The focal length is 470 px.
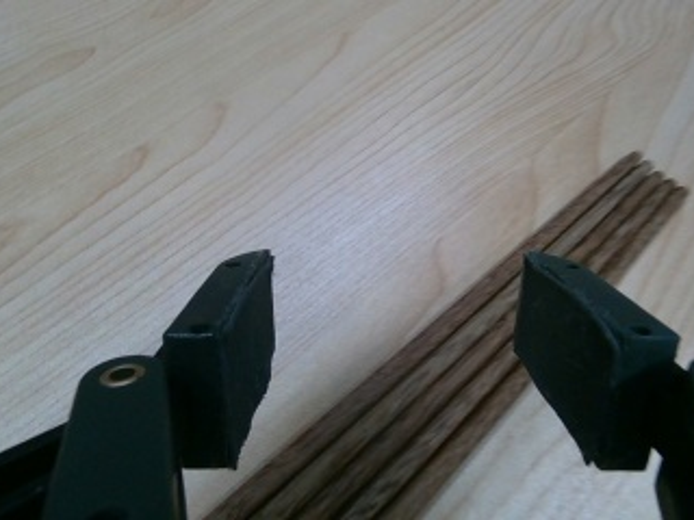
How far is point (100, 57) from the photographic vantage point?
18.5 cm

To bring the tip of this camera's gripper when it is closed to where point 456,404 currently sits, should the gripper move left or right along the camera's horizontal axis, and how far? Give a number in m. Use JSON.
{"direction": "right", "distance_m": 0.019}

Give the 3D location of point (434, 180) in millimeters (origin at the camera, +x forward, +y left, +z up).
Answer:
(167, -31, 28)

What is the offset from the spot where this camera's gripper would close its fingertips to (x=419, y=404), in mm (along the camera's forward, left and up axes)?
(13, -9, -32)

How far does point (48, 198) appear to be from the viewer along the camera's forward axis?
153 millimetres

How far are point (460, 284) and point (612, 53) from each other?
0.142 meters

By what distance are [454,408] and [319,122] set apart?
4.39 inches

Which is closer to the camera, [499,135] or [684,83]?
[499,135]

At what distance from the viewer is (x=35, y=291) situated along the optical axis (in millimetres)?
138

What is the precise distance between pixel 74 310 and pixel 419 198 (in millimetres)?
114

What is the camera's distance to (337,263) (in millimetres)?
149

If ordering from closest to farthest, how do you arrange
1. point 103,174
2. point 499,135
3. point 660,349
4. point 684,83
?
point 660,349 < point 103,174 < point 499,135 < point 684,83

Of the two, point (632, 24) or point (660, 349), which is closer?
point (660, 349)

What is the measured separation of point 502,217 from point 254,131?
94 millimetres

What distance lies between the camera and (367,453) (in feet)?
0.391

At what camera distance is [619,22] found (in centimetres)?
21.8

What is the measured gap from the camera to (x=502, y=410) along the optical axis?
12.8 cm

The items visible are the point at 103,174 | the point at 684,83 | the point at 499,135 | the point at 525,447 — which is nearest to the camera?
the point at 525,447

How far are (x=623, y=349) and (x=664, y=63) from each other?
0.200m

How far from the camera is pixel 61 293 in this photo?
5.46 inches

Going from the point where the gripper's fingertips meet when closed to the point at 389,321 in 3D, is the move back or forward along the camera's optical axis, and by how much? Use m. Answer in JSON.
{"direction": "forward", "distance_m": 0.029}

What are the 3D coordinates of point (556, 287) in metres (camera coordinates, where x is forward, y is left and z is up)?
(0.082, -0.037, -0.005)

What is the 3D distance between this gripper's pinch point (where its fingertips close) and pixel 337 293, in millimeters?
35

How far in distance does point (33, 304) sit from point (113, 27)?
124 millimetres

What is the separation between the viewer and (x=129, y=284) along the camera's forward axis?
14.1 cm

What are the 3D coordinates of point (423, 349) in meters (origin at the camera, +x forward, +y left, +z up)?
(0.135, -0.022, -0.026)

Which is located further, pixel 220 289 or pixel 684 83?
pixel 684 83
